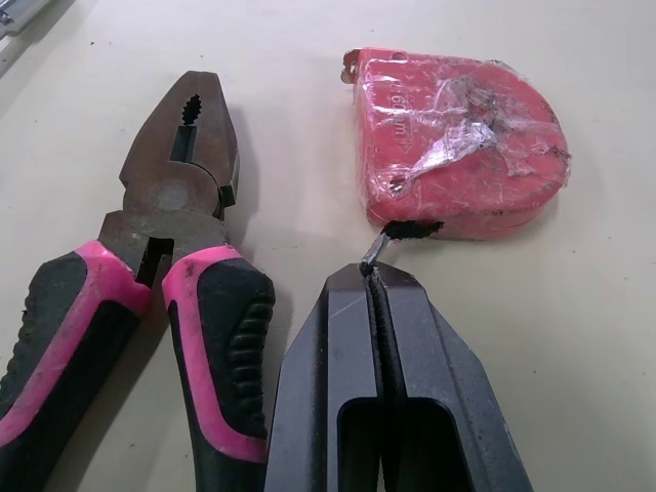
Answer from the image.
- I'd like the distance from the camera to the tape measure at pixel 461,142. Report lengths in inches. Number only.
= 4
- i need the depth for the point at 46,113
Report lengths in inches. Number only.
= 4
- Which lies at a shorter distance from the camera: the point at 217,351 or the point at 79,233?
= point at 217,351
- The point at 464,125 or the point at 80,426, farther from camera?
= point at 464,125
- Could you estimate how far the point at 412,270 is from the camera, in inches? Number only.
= 4
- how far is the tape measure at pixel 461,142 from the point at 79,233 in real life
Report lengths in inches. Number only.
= 4
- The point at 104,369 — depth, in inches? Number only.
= 3
